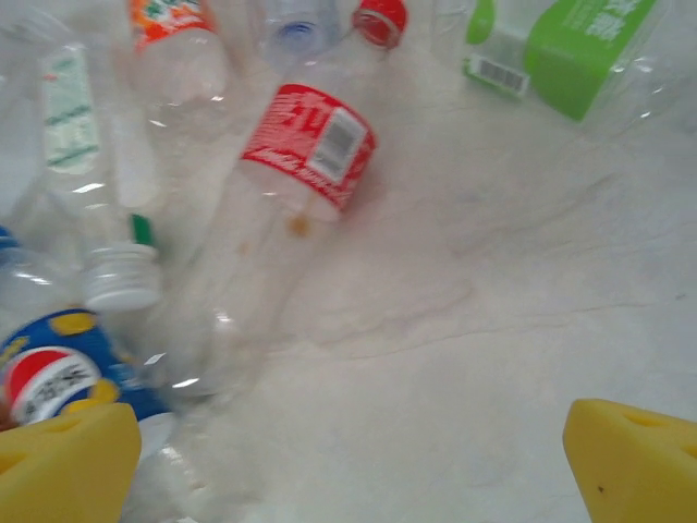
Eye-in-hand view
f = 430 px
**Which side should the white label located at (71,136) be moved toward, right or left in this photo, to come in line with the gripper?**
right

**From the blue-capped bottle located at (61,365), is the gripper toward the left or right edge of the image?**
right

**Picture-wise, does getting the white label to the blue-capped bottle require moving it down or up?**
down

